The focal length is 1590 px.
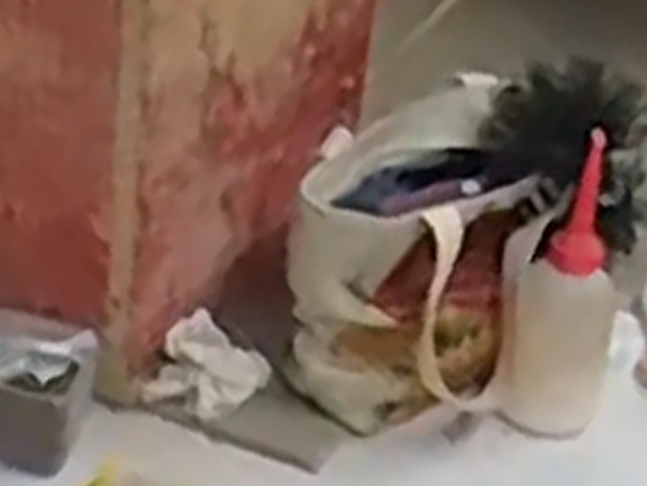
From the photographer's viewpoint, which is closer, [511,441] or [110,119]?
[110,119]

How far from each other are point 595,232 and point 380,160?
14.0cm

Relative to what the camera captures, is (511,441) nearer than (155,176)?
No

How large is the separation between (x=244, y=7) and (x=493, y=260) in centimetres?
21.0

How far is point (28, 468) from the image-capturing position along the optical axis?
2.826 ft

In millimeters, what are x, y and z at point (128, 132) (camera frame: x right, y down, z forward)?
(-103, -58, 835)

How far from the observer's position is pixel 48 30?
0.849 m

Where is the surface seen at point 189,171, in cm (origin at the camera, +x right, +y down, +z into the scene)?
(-7.5, -4.0, 89.2)

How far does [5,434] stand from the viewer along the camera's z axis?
84.7 centimetres

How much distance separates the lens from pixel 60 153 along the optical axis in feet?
2.882

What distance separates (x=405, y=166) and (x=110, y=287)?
0.201 meters

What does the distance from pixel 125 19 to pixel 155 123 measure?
61 mm

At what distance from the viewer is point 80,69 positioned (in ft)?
2.783

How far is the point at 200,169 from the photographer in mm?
909

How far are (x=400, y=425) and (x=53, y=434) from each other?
0.203 meters

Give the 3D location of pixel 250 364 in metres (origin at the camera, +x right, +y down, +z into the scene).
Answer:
(-0.042, 0.071, 0.929)

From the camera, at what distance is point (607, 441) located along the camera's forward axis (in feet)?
3.167

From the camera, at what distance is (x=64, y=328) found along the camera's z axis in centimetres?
88.8

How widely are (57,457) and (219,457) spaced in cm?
9.1

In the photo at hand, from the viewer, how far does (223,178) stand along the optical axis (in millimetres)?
930
